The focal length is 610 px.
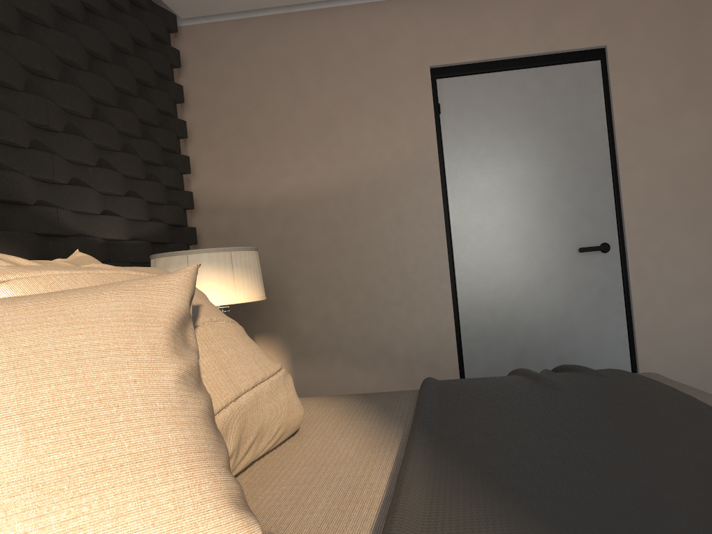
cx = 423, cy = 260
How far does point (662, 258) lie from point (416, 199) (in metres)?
1.42

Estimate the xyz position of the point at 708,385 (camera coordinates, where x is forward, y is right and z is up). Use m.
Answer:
(3.38, 1.58, -0.69)

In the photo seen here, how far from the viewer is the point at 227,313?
3.57 metres

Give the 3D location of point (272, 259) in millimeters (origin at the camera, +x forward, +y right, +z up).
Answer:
(3556, -874, 11)

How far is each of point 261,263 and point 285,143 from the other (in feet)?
2.33

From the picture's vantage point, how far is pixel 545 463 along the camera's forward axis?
0.94 meters

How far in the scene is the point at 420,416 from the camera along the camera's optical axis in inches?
48.5

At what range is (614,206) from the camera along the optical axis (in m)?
3.47

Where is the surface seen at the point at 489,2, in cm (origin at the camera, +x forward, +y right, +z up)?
(347, 38, 147)

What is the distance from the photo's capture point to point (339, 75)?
353 centimetres

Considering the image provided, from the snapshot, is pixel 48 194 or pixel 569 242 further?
pixel 569 242

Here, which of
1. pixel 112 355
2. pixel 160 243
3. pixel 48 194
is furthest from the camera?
pixel 160 243

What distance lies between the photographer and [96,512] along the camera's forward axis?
593mm

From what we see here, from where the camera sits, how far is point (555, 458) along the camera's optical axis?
0.95 m

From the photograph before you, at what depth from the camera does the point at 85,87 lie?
252cm

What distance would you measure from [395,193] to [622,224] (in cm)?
130

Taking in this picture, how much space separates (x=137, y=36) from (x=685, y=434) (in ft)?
9.87

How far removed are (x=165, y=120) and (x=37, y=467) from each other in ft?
9.84

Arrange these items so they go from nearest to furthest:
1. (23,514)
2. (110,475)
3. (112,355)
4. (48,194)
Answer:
(23,514) → (110,475) → (112,355) → (48,194)

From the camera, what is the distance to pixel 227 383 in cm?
102

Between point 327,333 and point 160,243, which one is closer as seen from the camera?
point 160,243

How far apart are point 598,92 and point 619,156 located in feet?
1.30
